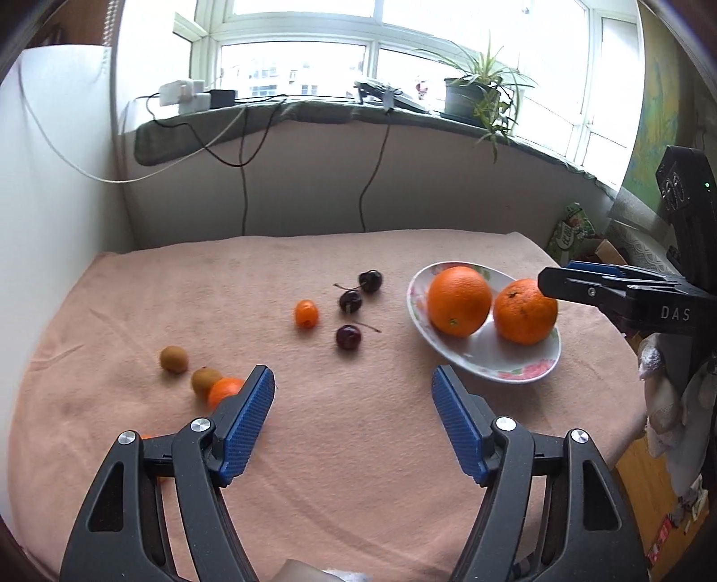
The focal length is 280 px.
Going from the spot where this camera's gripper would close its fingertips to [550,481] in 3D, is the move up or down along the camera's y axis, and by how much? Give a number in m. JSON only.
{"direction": "down", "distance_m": 0.021}

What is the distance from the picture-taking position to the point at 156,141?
0.347 m

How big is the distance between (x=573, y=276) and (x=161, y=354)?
1.035 ft

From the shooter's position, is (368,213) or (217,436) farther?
(368,213)

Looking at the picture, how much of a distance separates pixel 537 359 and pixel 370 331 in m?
0.175

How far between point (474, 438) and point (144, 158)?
0.596 m

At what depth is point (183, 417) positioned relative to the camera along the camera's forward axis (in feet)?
0.572

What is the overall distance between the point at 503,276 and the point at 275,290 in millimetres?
282

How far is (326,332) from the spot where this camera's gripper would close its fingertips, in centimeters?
13.7

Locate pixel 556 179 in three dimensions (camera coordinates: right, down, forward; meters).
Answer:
(0.605, -0.353, 0.598)

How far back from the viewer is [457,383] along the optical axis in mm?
97

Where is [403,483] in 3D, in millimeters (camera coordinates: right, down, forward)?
(35, 129, 158)

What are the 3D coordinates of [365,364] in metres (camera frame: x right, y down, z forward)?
(0.011, 0.059, 0.239)

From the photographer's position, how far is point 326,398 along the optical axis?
0.209 m

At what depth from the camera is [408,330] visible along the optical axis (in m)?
0.276

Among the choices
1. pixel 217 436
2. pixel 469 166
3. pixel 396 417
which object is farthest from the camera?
pixel 469 166

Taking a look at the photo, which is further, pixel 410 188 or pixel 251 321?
pixel 410 188

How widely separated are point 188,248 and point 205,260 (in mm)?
54

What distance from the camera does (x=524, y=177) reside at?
57.9 centimetres

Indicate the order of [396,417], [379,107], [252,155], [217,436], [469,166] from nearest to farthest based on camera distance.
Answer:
[217,436]
[396,417]
[252,155]
[379,107]
[469,166]

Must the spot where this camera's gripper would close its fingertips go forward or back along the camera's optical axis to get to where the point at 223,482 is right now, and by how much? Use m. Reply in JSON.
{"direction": "back", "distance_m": 0.072}

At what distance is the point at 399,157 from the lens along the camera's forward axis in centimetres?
48.9

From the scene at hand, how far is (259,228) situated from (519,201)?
66.7cm

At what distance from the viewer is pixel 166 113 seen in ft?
1.161

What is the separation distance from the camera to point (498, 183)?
0.578 m

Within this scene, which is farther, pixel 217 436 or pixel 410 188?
pixel 410 188

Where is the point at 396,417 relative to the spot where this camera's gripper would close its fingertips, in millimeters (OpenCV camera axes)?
(34, 58, 69)
